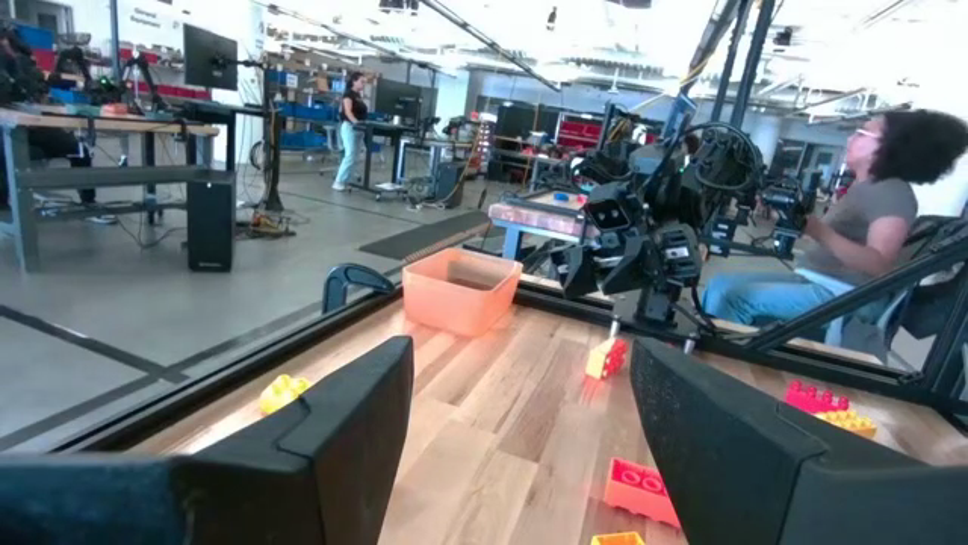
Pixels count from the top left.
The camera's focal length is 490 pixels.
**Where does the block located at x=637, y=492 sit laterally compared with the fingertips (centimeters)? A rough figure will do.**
10 cm to the right

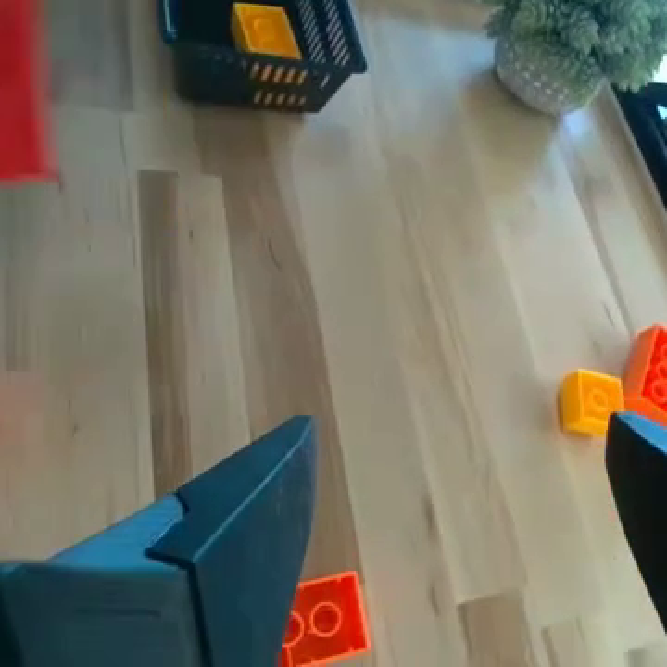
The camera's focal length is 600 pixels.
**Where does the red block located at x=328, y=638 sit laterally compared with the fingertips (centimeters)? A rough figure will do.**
4 cm to the left

